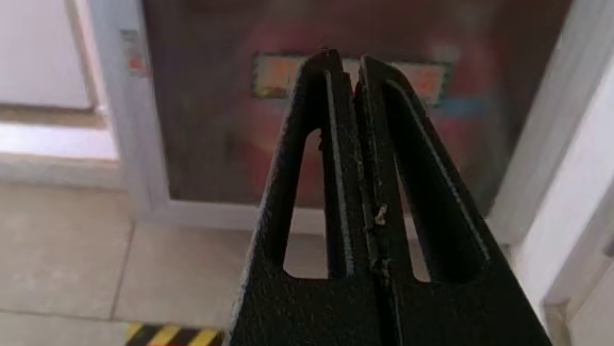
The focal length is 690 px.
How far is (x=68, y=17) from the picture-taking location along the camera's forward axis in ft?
3.921

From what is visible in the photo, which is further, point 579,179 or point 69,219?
point 69,219

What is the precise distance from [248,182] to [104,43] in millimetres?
360

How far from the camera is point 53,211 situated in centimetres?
146.6

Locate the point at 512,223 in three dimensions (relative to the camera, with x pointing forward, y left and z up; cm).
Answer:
(121.9, -35.3, -8.3)

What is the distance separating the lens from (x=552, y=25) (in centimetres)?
89.0

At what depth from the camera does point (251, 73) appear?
0.982m

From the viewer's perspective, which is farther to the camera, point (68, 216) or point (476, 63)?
point (68, 216)

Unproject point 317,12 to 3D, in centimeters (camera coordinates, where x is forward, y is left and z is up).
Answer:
(89.0, -1.4, 21.0)

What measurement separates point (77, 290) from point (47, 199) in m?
0.234

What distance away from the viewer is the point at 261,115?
1.053 meters

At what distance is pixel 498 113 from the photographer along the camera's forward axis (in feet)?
3.354

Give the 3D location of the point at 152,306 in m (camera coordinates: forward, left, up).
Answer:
(1.338, 0.291, -0.247)

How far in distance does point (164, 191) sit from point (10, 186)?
491 mm

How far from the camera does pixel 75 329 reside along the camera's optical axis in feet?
4.298

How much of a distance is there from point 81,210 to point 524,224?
88.4 centimetres

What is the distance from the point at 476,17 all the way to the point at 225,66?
0.349 metres

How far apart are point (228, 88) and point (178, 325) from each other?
1.712 feet

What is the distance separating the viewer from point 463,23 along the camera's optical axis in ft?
2.931

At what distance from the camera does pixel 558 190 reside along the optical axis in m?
1.097

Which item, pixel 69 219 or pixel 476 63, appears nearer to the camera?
pixel 476 63
